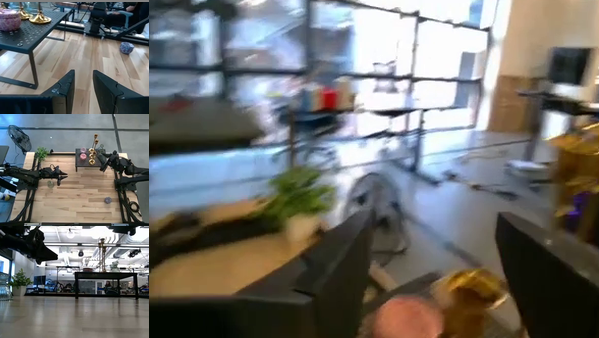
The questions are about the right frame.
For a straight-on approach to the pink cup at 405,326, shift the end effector 0.015 meters left and 0.189 meters down.
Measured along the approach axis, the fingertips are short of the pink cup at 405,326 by 0.137 meters.
